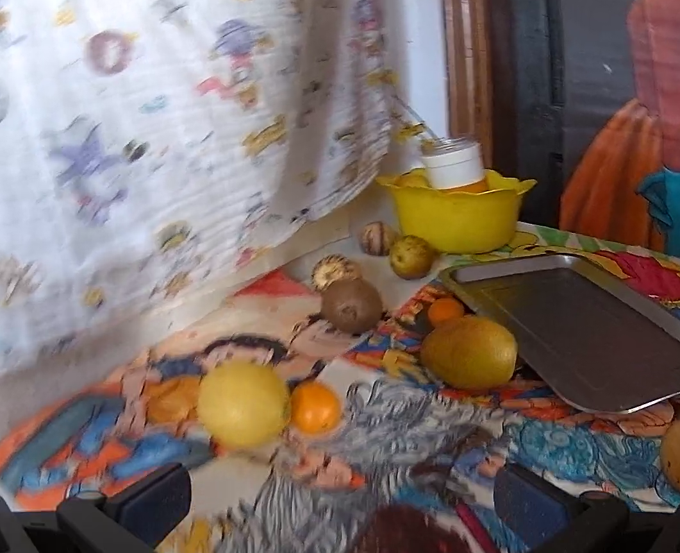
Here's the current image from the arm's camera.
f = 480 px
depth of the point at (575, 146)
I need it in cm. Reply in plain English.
Somewhere near 86.3 centimetres.

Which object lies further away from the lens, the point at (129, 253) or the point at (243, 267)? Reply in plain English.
That would be the point at (243, 267).

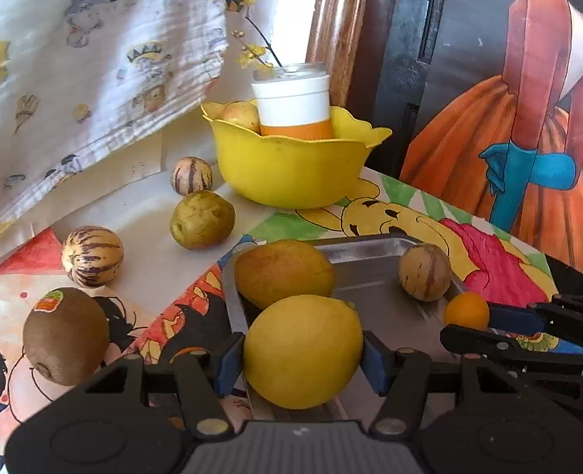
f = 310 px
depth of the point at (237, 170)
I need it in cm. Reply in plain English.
Somewhere near 31.3 centimetres.

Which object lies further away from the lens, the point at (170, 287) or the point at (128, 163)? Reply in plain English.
That would be the point at (128, 163).

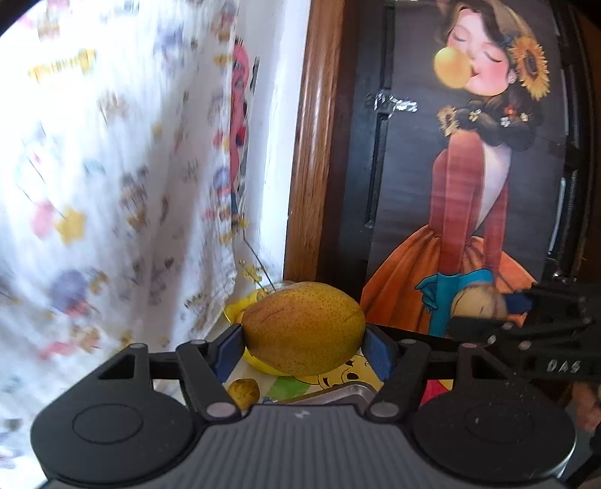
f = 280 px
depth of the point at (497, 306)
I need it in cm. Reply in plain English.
Somewhere near 16.4 centimetres.

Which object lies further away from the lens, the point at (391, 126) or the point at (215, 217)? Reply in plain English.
That would be the point at (391, 126).

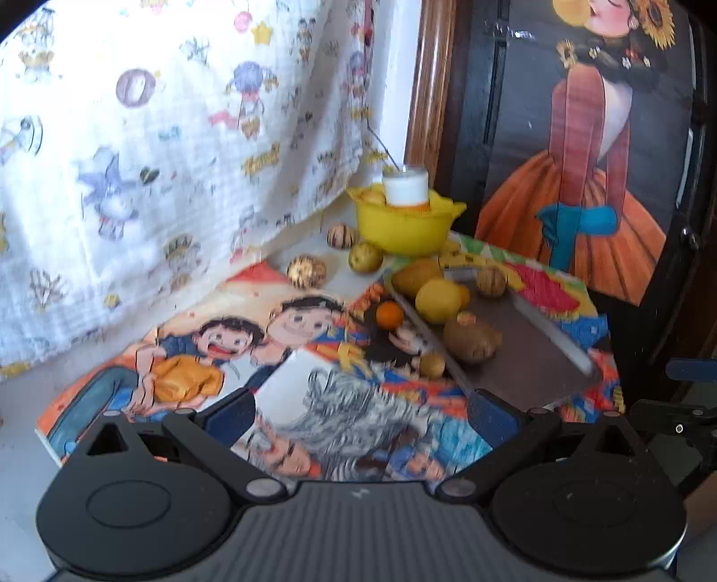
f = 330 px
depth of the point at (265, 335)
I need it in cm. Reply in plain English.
Somewhere near 36.3 centimetres.

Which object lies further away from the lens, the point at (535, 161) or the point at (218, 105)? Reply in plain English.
That would be the point at (535, 161).

